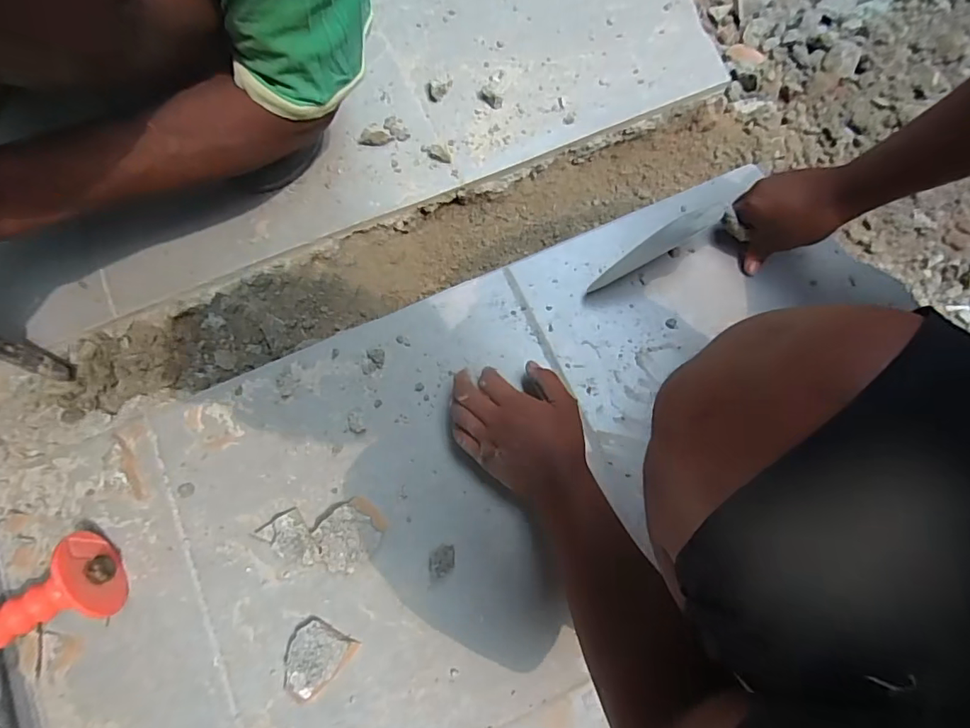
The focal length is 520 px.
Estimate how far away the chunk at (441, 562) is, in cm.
48.5
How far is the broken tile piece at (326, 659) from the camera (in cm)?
46.4
